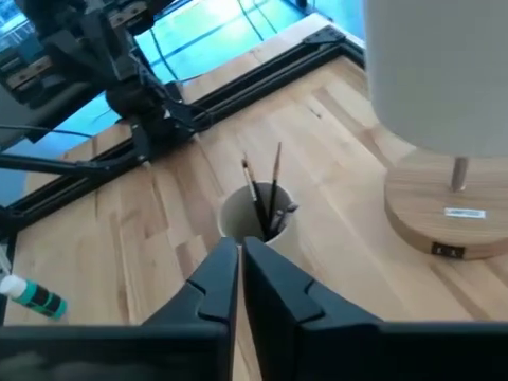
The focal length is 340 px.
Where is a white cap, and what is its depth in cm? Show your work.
Position in the image: (12, 285)
Opposite edges: (0, 282), (25, 290)
Span in the image = sqrt((25 - 0)**2 + (290 - 282)**2) = 26 px
Actual span ~ 3.4 cm
Depth = focal length * actual span / span in the image = 340 * 3.4 / 26 = 44.5 cm
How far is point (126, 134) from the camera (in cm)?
74.5
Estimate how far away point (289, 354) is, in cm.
6.1
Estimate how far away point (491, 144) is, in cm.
22.1
